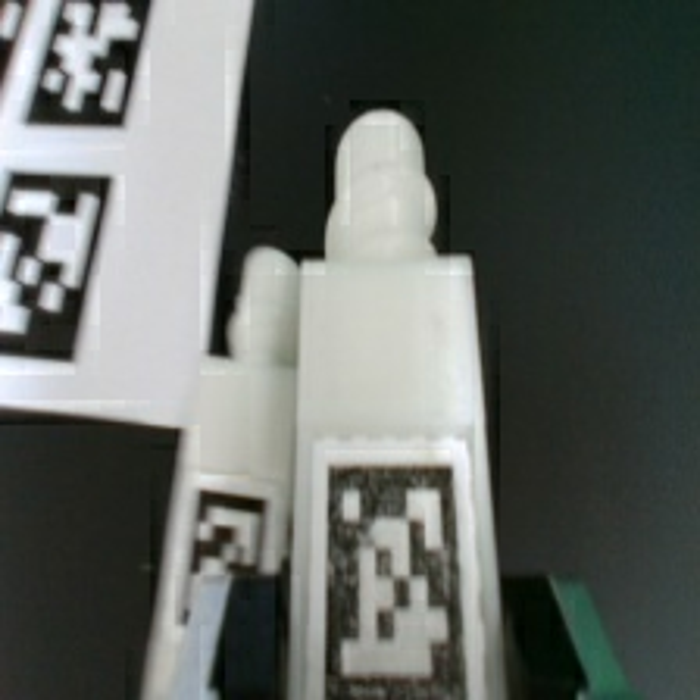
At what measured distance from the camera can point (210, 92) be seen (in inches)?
8.32

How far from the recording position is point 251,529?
0.417 feet

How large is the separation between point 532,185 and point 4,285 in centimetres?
20.3

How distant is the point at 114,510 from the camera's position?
0.534ft

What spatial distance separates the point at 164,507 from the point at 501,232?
129mm

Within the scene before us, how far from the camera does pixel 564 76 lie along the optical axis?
0.655ft

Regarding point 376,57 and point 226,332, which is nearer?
point 226,332

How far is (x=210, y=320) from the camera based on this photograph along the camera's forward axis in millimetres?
180

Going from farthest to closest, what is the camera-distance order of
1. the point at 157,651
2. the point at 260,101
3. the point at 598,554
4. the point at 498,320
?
1. the point at 260,101
2. the point at 498,320
3. the point at 598,554
4. the point at 157,651

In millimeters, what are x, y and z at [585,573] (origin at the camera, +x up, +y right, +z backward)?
(-38, 68, -147)

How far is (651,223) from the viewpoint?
17.8cm

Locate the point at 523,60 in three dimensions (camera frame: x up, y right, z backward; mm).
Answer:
(66, 69, -204)

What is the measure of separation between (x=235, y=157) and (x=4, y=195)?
96mm

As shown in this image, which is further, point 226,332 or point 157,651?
point 226,332

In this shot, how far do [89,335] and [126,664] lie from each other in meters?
0.071

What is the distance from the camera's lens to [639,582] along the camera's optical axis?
0.145m

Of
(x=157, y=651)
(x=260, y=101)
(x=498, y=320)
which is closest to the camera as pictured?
(x=157, y=651)

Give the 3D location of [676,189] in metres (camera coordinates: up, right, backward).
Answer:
(0.032, 0.118, -0.181)

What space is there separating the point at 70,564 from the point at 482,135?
169 mm

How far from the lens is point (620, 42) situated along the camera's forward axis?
20.3 centimetres

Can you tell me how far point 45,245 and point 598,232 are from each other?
0.688ft

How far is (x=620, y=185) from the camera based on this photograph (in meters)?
0.183

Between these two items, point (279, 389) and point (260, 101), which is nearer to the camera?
point (279, 389)
